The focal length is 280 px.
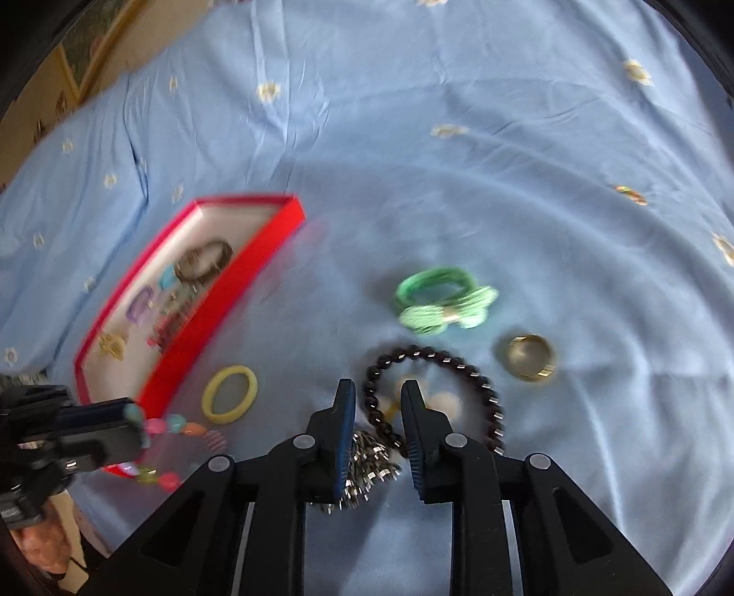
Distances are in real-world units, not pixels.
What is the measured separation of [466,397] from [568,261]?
9.8 centimetres

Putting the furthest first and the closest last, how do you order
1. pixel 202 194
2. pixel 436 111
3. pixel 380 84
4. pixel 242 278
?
1. pixel 202 194
2. pixel 380 84
3. pixel 436 111
4. pixel 242 278

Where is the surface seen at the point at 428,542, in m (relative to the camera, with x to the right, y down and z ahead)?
(0.021, 0.086, 0.080)

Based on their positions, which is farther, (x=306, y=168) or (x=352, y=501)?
(x=306, y=168)

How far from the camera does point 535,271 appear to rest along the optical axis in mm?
140

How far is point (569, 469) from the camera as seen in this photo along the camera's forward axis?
8.0cm

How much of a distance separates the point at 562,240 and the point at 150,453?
1.013 feet

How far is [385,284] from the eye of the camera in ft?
0.553

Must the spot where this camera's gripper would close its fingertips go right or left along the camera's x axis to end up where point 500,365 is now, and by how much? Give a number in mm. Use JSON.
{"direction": "right", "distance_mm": 58}

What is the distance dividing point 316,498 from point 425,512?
0.166 feet

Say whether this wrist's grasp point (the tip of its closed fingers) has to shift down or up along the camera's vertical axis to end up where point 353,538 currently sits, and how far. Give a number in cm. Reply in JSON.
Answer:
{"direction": "down", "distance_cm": 5.3}

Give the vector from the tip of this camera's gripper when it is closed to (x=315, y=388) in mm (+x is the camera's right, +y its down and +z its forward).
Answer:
(-31, 1, 10)

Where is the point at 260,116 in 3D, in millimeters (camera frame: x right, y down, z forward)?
(-196, -346, 374)

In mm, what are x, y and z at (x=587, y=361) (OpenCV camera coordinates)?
(102, 22, 104)

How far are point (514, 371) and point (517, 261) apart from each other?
0.067m

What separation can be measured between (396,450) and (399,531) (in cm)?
3.6

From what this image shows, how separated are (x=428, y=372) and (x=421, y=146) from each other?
23.9cm

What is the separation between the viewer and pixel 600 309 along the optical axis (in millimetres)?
113

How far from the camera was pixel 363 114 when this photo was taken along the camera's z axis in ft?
1.099

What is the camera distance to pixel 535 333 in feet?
0.401

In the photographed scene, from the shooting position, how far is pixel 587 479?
73mm

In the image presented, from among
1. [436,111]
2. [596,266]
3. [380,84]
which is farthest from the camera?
[380,84]

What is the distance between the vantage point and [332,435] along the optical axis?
0.083 m

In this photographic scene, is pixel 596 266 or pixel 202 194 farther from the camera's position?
pixel 202 194

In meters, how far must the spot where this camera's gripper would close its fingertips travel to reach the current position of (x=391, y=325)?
0.039

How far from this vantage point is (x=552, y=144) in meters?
0.206
